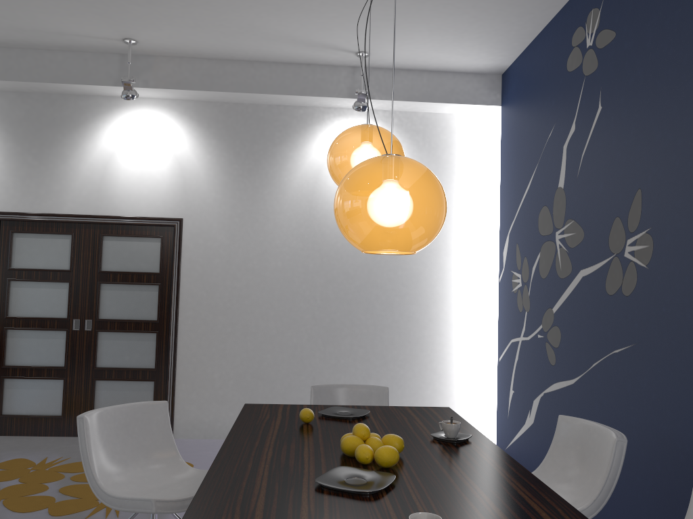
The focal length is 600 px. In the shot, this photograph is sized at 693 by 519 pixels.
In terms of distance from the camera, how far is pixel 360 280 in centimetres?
577

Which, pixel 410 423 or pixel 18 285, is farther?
pixel 18 285

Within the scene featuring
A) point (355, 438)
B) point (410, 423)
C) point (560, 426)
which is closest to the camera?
point (355, 438)

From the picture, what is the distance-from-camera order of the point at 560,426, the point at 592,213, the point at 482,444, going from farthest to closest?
1. the point at 592,213
2. the point at 560,426
3. the point at 482,444

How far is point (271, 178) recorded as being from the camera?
5.77 meters

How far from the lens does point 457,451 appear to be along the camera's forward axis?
7.81 ft

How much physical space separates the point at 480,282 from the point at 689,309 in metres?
3.07

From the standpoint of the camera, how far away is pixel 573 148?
13.3ft

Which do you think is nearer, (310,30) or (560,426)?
(560,426)

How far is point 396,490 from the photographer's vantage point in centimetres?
187

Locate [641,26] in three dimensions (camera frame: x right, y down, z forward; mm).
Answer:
(1608, -1273, 3267)

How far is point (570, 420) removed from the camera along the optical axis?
304 centimetres

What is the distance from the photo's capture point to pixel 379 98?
557 centimetres

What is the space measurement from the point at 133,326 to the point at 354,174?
4.40 meters

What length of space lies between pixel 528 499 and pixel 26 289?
5.18 meters

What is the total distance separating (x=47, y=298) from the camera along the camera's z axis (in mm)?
5597

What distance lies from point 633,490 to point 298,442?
6.40 feet

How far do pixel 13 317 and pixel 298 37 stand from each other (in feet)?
11.9

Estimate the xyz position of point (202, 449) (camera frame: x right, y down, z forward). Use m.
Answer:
(-1.26, 1.66, 5.22)

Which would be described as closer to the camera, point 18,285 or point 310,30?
point 310,30

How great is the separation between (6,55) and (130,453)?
13.7 feet

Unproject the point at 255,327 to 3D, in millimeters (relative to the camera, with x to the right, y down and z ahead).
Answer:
(-861, 643, 5676)

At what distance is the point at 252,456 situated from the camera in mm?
2216
